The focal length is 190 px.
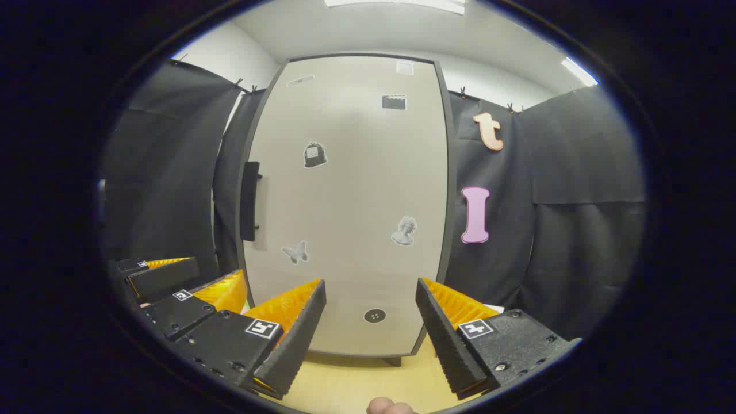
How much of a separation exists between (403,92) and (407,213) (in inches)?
9.94

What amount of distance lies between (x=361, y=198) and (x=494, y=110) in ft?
3.17

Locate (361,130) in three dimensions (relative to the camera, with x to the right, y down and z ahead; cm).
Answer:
(-0.3, -17.1, 27.0)

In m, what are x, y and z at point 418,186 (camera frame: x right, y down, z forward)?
(0.084, -0.066, 0.276)

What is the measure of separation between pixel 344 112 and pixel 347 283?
12.86 inches

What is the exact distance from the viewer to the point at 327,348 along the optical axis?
0.34 metres

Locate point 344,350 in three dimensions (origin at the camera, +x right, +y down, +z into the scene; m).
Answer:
(-0.043, 0.324, 0.336)

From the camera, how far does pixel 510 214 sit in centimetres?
72.1

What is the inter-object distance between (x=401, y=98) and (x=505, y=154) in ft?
2.42

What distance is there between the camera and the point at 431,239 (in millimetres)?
284

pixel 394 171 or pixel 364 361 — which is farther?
pixel 364 361

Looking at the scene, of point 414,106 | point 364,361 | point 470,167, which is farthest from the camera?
point 470,167

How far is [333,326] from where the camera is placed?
32.0 cm

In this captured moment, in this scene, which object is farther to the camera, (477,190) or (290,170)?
(477,190)

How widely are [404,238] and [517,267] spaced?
88.0 cm

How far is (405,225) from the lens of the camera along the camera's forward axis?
0.934 feet

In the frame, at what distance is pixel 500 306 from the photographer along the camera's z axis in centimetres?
75.1

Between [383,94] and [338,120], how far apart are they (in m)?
0.10

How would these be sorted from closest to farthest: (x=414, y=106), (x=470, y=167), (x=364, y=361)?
(x=414, y=106)
(x=364, y=361)
(x=470, y=167)

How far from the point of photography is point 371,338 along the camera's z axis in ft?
1.07

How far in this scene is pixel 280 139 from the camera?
0.897ft

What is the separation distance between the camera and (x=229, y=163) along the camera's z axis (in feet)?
2.58

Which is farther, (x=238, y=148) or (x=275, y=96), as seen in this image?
(x=238, y=148)
